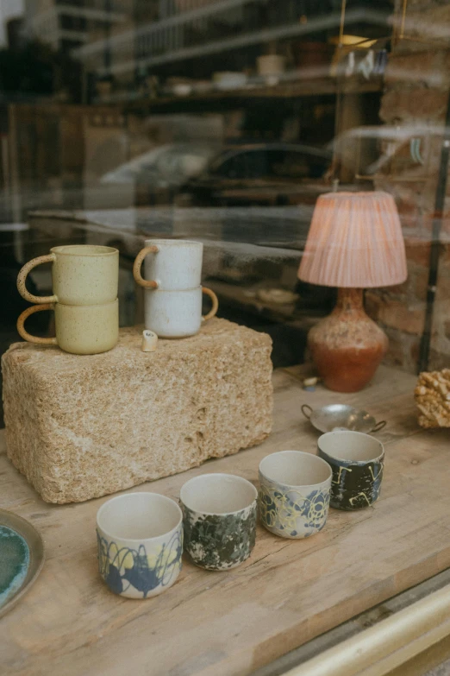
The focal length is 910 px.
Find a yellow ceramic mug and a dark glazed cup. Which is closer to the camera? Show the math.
Yellow ceramic mug: at (78, 327), depth ≈ 108.2 cm
Dark glazed cup: at (219, 520), depth ≈ 93.5 cm
Compare the depths: 93.5 < 108.2
Answer: dark glazed cup
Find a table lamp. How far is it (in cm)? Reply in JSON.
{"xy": [352, 268], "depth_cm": 137.1}
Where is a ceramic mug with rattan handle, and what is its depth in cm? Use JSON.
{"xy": [77, 275], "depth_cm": 107.0}
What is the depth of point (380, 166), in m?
1.540
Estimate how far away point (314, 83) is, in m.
1.725
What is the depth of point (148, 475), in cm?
111.9
